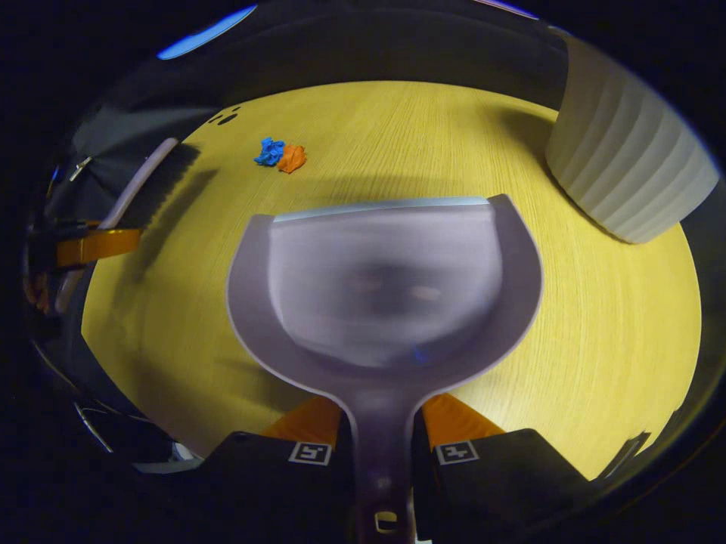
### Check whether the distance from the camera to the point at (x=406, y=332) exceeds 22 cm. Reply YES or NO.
NO

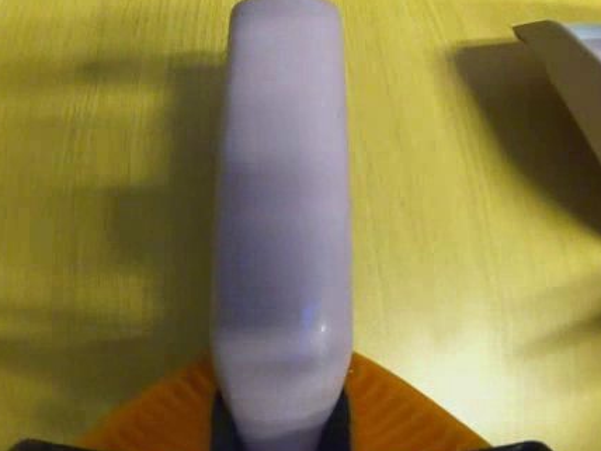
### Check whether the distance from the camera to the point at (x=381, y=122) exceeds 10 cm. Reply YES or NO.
YES

